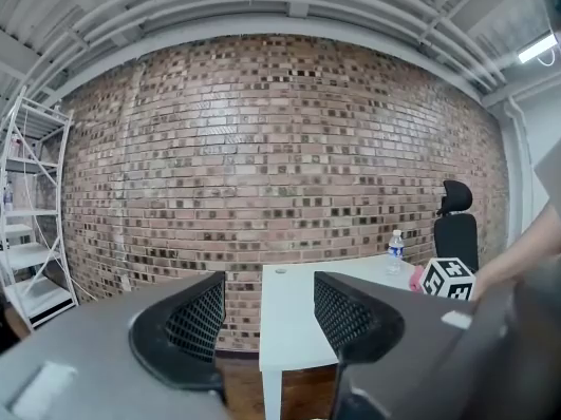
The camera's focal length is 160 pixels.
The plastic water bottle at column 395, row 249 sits fifty-three centimetres from the camera.
